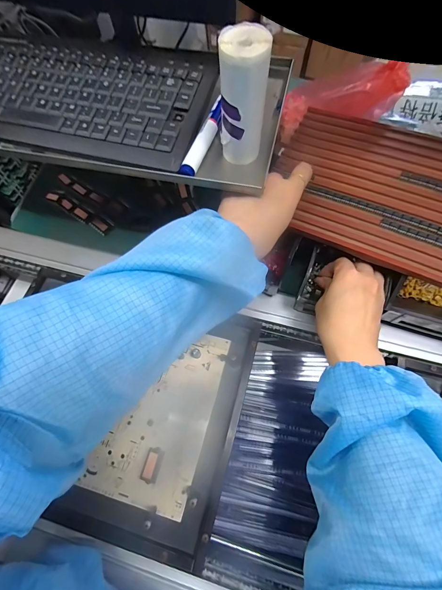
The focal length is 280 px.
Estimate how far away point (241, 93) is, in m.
0.23
